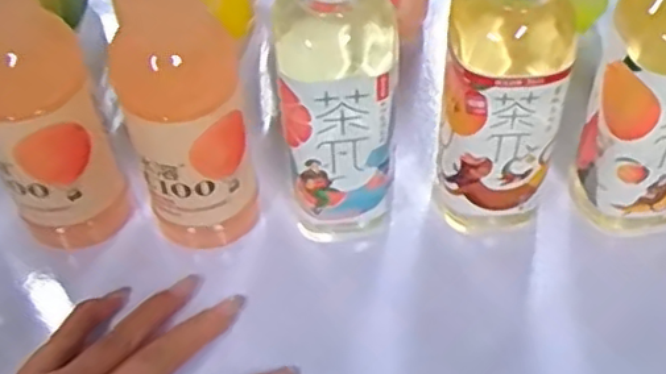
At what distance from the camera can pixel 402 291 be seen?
487mm

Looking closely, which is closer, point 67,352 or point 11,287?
point 67,352

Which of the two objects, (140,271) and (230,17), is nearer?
(140,271)

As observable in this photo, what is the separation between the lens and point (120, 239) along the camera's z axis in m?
0.483

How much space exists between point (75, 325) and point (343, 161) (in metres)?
0.165

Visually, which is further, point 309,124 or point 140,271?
point 140,271

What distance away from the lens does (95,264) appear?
0.485 meters

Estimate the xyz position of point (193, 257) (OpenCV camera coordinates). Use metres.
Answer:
(-0.087, 0.044, 0.492)

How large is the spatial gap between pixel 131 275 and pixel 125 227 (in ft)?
0.105

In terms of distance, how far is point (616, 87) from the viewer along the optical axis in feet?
1.322

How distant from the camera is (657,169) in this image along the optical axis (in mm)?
413

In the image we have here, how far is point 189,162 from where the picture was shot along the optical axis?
40.8 cm

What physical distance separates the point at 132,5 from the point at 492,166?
0.670 ft

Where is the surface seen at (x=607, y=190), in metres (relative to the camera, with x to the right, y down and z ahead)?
(0.158, 0.002, 0.435)

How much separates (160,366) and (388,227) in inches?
6.20

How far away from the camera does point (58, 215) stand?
445mm

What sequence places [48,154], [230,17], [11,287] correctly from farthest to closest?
1. [230,17]
2. [11,287]
3. [48,154]

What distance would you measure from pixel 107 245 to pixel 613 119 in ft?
1.010

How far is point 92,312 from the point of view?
427 mm

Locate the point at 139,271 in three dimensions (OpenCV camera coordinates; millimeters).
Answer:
(-120, 53, 491)

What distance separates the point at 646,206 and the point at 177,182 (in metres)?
0.266

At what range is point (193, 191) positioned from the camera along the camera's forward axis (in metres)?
0.425

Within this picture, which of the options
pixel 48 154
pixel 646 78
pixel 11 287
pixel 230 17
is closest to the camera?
pixel 646 78
